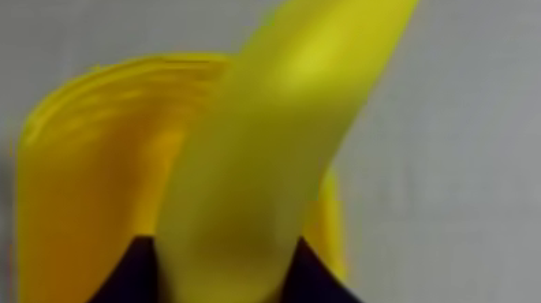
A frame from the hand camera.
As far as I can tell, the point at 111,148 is 37.4 cm from the camera.
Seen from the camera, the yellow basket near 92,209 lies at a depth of 36.3 cm.
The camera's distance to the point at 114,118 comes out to 36.6 cm.
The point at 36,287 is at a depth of 29.2 cm.
